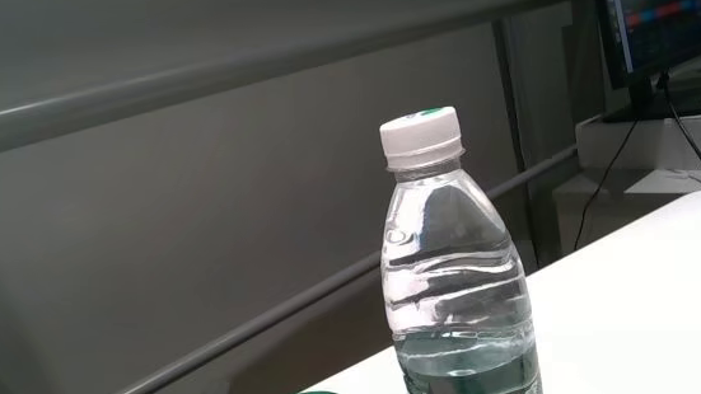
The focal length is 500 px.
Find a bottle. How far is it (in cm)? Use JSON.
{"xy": [453, 278], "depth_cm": 20.4}
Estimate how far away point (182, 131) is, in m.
0.788
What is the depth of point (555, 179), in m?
1.215
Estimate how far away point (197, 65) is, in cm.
61.1
